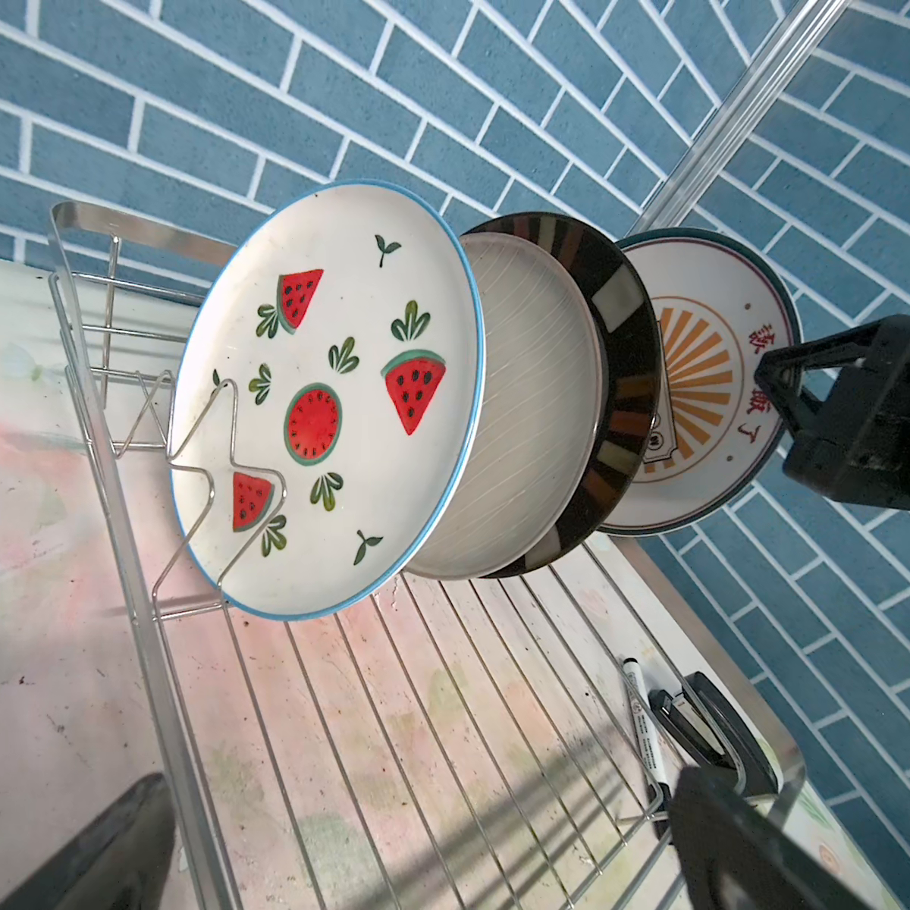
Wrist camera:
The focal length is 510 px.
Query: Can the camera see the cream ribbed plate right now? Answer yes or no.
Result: Yes.
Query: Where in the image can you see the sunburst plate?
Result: 704,395
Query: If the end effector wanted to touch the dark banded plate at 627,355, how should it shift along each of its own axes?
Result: 4.5 inches right, then 1.1 inches up, then 8.5 inches forward.
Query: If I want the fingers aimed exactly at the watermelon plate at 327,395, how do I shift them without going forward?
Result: 1.8 inches left, then 0.5 inches up.
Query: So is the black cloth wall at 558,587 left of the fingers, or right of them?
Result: Not visible.
